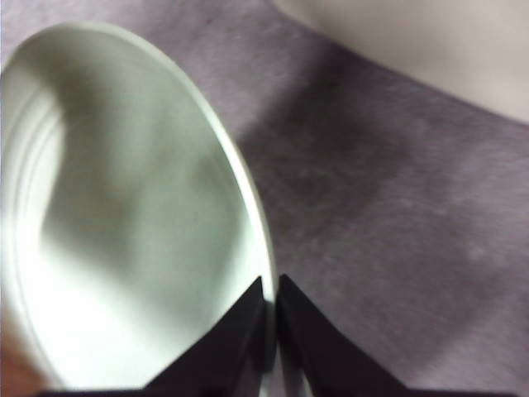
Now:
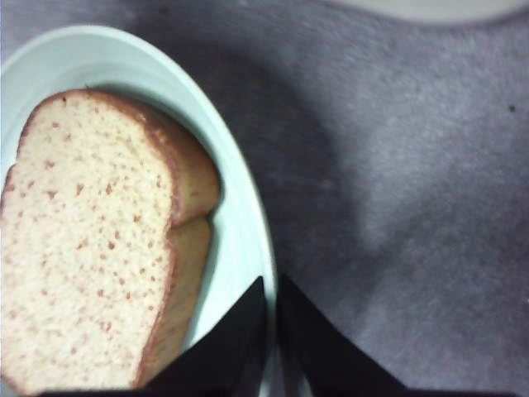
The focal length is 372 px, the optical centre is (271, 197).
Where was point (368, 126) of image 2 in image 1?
[477, 182]
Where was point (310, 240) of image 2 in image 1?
[427, 249]
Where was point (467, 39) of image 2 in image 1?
out of view
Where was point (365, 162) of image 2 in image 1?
[473, 204]
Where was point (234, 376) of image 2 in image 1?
on the gripper
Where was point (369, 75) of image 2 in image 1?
[481, 151]
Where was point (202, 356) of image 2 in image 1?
on the gripper
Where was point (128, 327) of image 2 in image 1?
hidden
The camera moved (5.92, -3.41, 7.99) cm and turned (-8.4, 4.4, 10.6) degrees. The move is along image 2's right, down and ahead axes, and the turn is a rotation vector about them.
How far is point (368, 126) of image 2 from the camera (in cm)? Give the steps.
In image 1: (477, 182)
Lens distortion: small
Corrected for the turn = (477, 182) rotated by (8.4, -4.4, -10.6) degrees = (435, 94)
Parallax in x = 435 - 368 = 67 px
Pixels from centre = 435 - 271 = 164 px
Depth = (focal length · move right - pixels from centre · move ahead) / parallax = (372 · 5.92 - 164 · 7.99) / 67 = (2202.24 - 1310.36) / 67 = 891.88 / 67 = 13.3 cm
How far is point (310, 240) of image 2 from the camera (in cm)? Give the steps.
In image 1: (427, 249)
Lens distortion: small
Corrected for the turn = (427, 249) rotated by (8.4, -4.4, -10.6) degrees = (396, 168)
Parallax in x = 396 - 310 = 86 px
Pixels from centre = 396 - 271 = 125 px
Depth = (focal length · move right - pixels from centre · move ahead) / parallax = (372 · 5.92 - 125 · 7.99) / 86 = (2202.24 - 998.75) / 86 = 1203.49 / 86 = 14.0 cm
